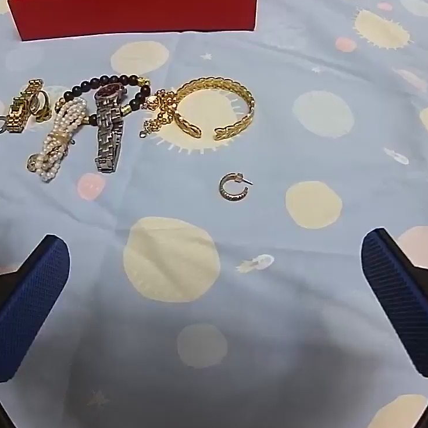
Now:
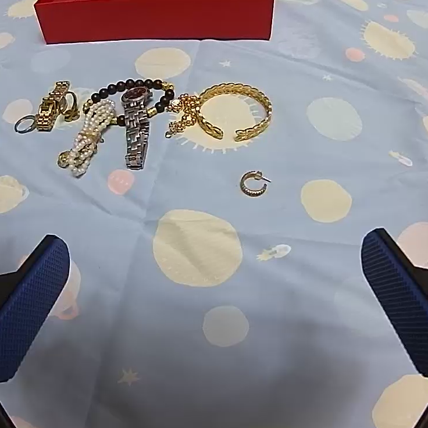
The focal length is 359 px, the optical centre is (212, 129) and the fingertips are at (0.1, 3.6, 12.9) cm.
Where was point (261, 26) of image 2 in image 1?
[245, 16]
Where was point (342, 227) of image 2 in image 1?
[331, 234]
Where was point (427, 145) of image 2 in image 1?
[424, 141]
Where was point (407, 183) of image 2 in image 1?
[404, 183]
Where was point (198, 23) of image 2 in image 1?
[178, 14]
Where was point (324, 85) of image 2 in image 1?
[312, 77]
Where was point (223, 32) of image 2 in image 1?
[205, 24]
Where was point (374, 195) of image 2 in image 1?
[366, 197]
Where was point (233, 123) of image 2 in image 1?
[212, 121]
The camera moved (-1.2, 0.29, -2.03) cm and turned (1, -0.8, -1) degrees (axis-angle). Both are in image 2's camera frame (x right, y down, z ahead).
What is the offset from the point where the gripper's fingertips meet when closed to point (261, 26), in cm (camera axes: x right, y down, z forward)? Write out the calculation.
Same point in image 1: (245, 16)
Lens distortion: small
With the camera's turn undone = (245, 16) rotated by (-1, 0.8, 1) degrees = (252, 23)
Shift in x = 252 - 261 = -9 px, too small to triangulate
Depth by eye ≈ 33.1 cm
Right of the camera ≈ 4.7 cm
Down from the camera ≈ -9.8 cm
Offset = (right, down, depth) - fingertips = (4.7, -9.8, 33.1) - (0.1, 3.6, 12.9) = (4.6, -13.4, 20.2) cm
Between the fingers? no
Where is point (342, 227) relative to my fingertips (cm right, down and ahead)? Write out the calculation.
Same point in image 1: (331, 234)
Lens distortion: significant, but it mostly cancels in the depth
With the camera's turn undone = (331, 234) rotated by (-1, 0.8, 1) degrees = (335, 243)
Shift in y = 243 - 227 = 16 px
Pixels from centre = 243 - 129 = 114 px
Depth = (focal length × move down - pixels from centre × move ahead) / shift = (359 × 0.29 - 114 × (-2.03)) / 16 = (104.11 - (-231.42)) / 16 = 335.53 / 16 = 21.0 cm
Right of the camera ≈ 8.2 cm
Down from the camera ≈ 6.2 cm
Offset = (right, down, depth) - fingertips = (8.2, 6.2, 21.0) - (0.1, 3.6, 12.9) = (8.1, 2.6, 8.1) cm
Between the fingers? no
